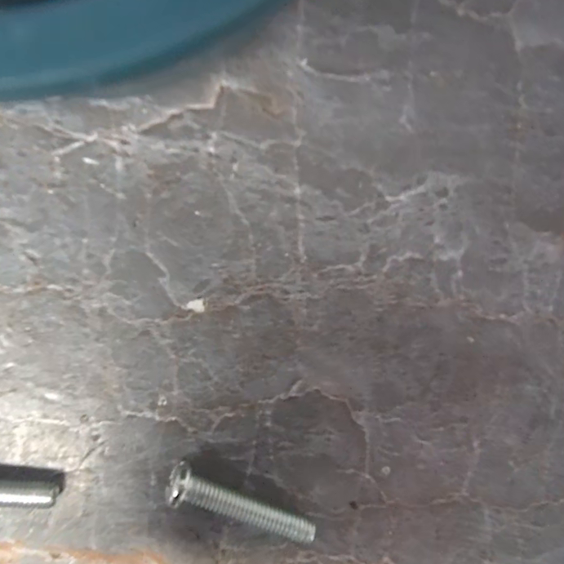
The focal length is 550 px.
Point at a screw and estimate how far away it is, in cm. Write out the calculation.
Location: (198, 493)
Opposite edges: (168, 481), (310, 521)
Size in the image = sqrt((310 - 168)^2 + (521 - 481)^2) = 148 px
Physical size ≈ 3.3 cm
Depth = focal length * physical size / size in the image = 550 * 3.3 / 148 = 12.3 cm
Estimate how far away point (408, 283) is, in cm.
11.8
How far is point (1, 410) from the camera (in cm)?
11.9
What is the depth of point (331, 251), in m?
0.12
